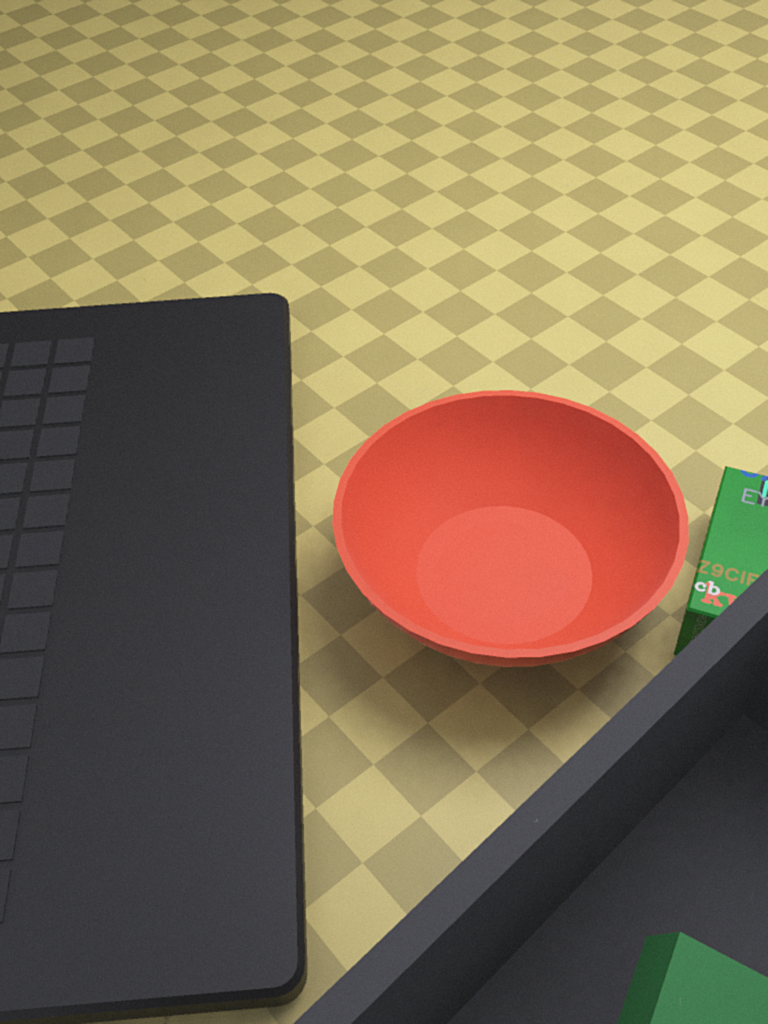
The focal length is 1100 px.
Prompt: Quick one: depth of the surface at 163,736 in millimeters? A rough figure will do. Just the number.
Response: 357

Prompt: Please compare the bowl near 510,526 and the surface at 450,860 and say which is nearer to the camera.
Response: surface at 450,860

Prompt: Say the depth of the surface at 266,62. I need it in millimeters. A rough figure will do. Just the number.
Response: 683

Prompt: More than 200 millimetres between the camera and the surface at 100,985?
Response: Yes

